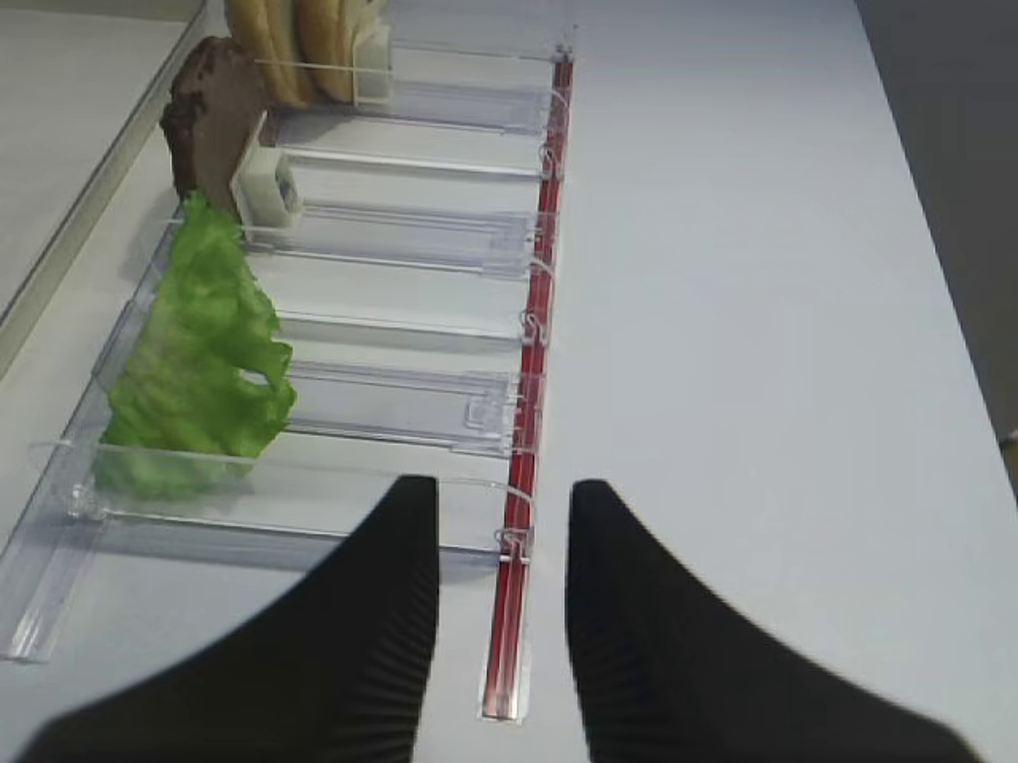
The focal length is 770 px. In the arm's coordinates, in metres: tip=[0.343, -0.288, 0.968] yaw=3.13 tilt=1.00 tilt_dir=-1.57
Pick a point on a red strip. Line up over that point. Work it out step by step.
Red strip: at (532, 382)
Where the gripper would land: (520, 731)
Offset right in the image ≈ 0.006 m
Offset up in the image ≈ 0.142 m
Image right, in the arm's axes = (cos(yaw), sin(yaw)) = (cos(3.13), sin(3.13)) = (-1.000, 0.012)
Image up, in the arm's axes = (-sin(yaw), cos(yaw)) = (-0.012, -1.000)
Move = offset right · image right + offset up · image up = 0.006 · (-1.000, 0.012) + 0.142 · (-0.012, -1.000) = (-0.008, -0.142) m
Target = tip + move = (0.343, -0.288) + (-0.008, -0.142) = (0.335, -0.430) m
Distance to move = √((-0.008)² + (-0.142)²) = 0.142 m
Lined up already (within 0.02 m)? 0.142 ≥ 0.02, so no
